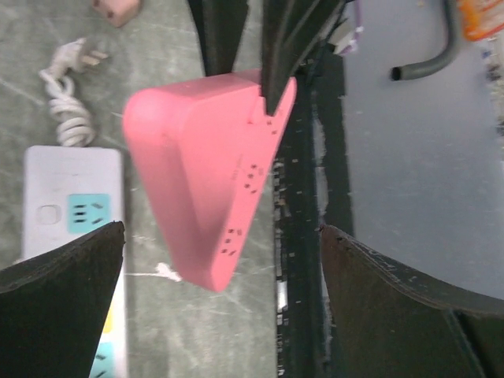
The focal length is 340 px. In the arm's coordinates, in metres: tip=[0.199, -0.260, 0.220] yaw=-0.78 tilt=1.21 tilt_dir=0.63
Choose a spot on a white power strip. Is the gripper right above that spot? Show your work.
White power strip: pixel (74, 176)
Spot straight below the gripper: (201, 239)
Error right in the picture ≈ -0.073 m
Error up in the picture ≈ 0.070 m
Picture right, in the arm's axes = (cos(yaw), sin(yaw)) = (cos(-0.78), sin(-0.78)) = (0.711, -0.703)
Picture up, in the arm's axes = (-sin(yaw), cos(yaw)) = (0.703, 0.711)
Move = error right × picture right + error up × picture up = -0.073 × (0.711, -0.703) + 0.070 × (0.703, 0.711) = (-0.003, 0.101) m
New position = tip + move = (0.199, -0.260) + (-0.003, 0.101) = (0.196, -0.159) m
Distance to move = √((-0.003)² + 0.101²) = 0.101 m
Lined up (within 0.02 m)? 0.101 ≥ 0.02, so no
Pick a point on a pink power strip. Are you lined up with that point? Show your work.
Pink power strip: pixel (201, 133)
Spot straight below the gripper: (201, 239)
Error right in the picture ≈ -0.015 m
Error up in the picture ≈ 0.039 m
Picture right, in the arm's axes = (cos(yaw), sin(yaw)) = (cos(-0.78), sin(-0.78)) = (0.711, -0.703)
Picture up, in the arm's axes = (-sin(yaw), cos(yaw)) = (0.703, 0.711)
Move = error right × picture right + error up × picture up = -0.015 × (0.711, -0.703) + 0.039 × (0.703, 0.711) = (0.017, 0.038) m
New position = tip + move = (0.199, -0.260) + (0.017, 0.038) = (0.216, -0.222) m
Distance to move = √(0.017² + 0.038²) = 0.042 m
Lined up (within 0.02 m)? 0.042 ≥ 0.02, so no
